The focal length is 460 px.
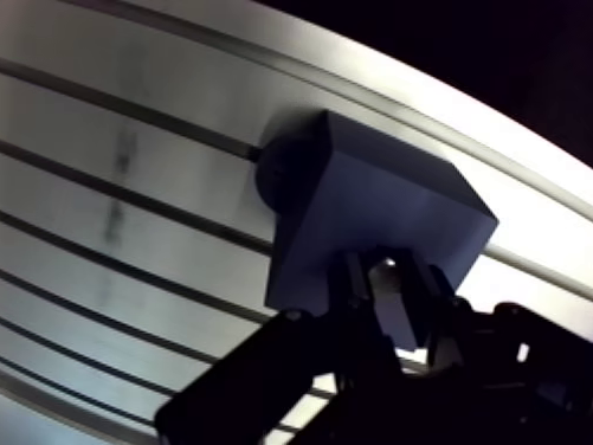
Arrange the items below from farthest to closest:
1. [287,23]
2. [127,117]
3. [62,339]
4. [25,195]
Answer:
[62,339] → [25,195] → [127,117] → [287,23]

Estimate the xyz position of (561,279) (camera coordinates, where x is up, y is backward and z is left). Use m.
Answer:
(-0.039, -0.270, -0.181)

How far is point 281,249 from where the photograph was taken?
196 millimetres

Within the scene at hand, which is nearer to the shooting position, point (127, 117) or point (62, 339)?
point (127, 117)

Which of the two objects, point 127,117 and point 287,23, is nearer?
point 287,23

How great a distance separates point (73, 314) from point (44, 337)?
49 mm

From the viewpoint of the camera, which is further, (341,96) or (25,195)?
(25,195)

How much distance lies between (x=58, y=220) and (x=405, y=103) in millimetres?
216

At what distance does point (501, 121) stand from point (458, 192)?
0.071 m

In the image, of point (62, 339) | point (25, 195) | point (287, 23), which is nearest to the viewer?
point (287, 23)

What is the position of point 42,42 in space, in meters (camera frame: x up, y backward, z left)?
(0.100, -0.208, 0.141)

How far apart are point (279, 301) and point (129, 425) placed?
0.823 ft

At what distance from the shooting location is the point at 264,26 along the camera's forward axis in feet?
0.675

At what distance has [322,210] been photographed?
171 millimetres

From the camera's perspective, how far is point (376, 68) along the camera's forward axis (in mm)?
213

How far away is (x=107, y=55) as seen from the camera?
0.697 ft

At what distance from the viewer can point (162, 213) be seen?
0.255 m

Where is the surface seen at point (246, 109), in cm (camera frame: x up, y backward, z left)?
(5.7, -22.5, 2.5)

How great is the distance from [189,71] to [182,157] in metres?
0.047

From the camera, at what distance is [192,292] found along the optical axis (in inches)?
11.07

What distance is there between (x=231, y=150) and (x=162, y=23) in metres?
0.078

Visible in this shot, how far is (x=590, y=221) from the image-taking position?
245 mm

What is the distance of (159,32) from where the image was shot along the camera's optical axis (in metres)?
0.207
